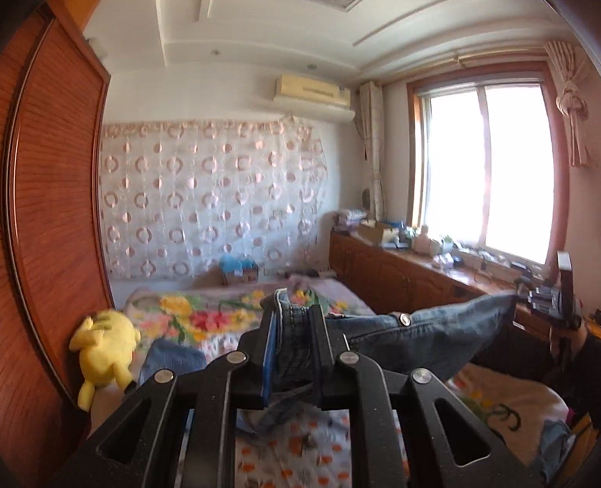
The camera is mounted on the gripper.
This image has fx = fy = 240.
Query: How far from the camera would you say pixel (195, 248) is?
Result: 2.077 m
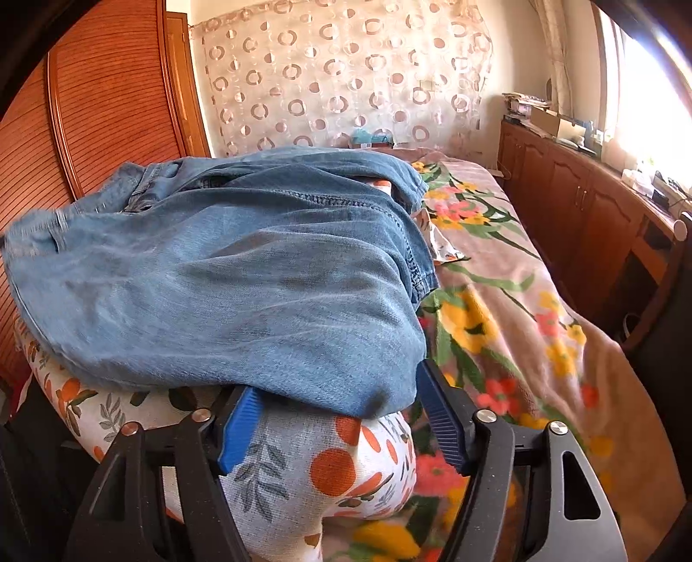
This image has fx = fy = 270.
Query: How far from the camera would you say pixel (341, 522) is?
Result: 0.226 m
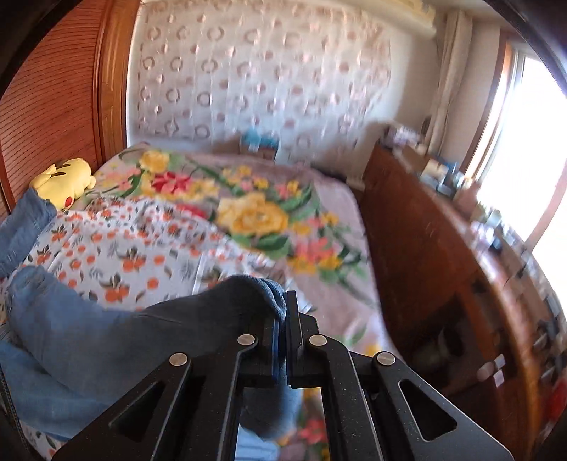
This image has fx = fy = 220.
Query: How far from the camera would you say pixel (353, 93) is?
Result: 1.592 m
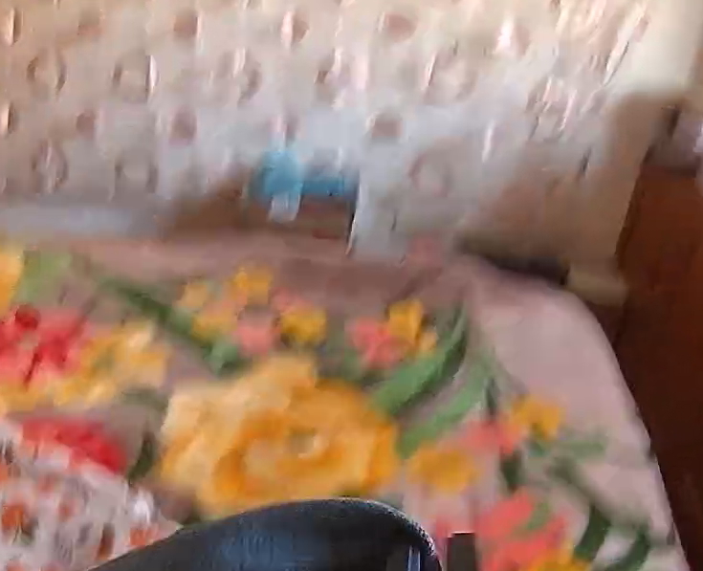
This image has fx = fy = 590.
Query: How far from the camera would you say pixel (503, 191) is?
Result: 1.934 m
